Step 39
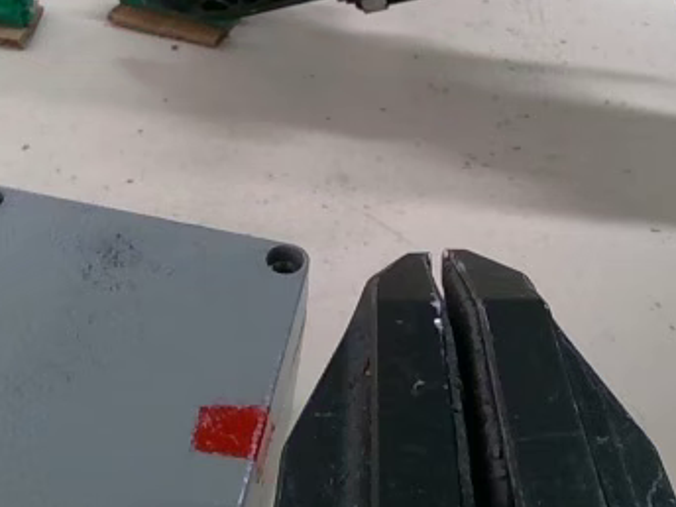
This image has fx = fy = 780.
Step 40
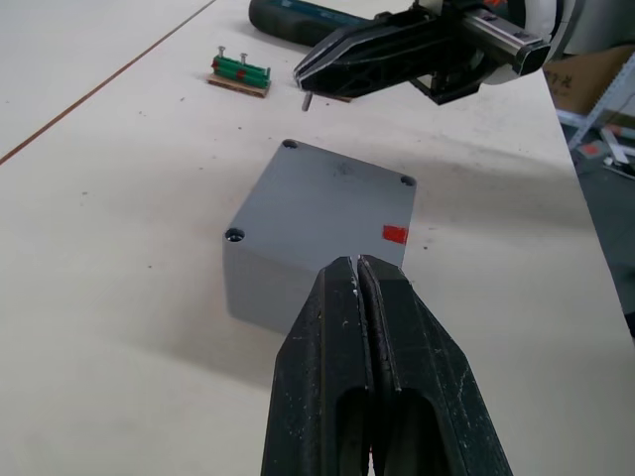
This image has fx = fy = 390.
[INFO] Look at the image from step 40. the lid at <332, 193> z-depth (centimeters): 17
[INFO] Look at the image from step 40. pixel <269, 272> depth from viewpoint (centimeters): 15
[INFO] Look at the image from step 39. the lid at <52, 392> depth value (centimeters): 13
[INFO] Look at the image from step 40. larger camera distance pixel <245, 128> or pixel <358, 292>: pixel <245, 128>
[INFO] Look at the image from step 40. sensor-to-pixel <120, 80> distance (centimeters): 30
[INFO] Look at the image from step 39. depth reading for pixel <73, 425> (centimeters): 12
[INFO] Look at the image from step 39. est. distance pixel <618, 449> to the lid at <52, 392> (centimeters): 9
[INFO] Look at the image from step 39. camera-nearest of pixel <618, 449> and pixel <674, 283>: pixel <618, 449>
